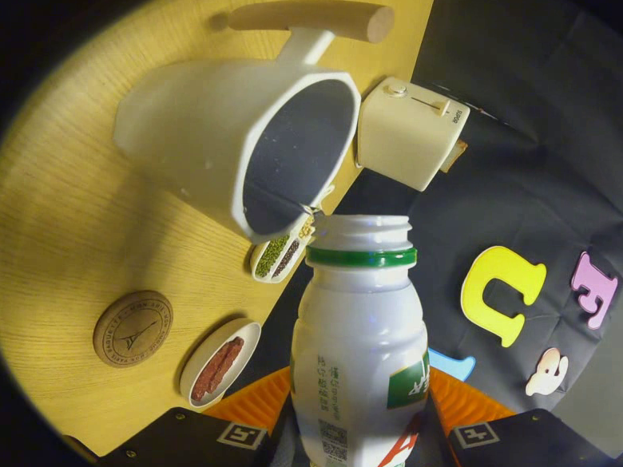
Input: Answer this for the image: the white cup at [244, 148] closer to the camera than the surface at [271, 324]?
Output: Yep
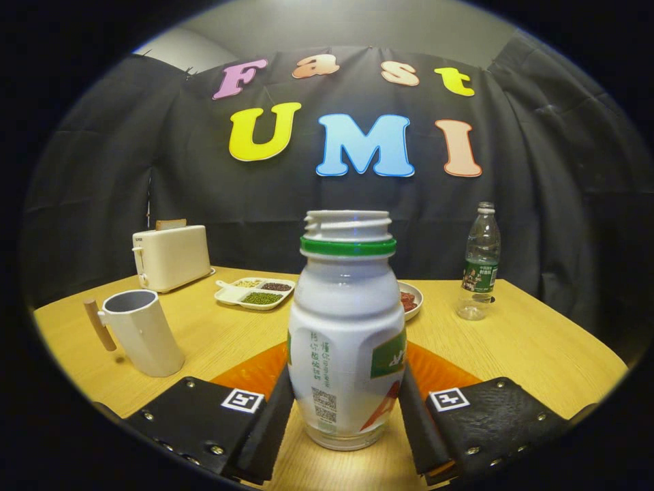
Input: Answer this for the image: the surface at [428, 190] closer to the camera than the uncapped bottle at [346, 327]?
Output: Nope
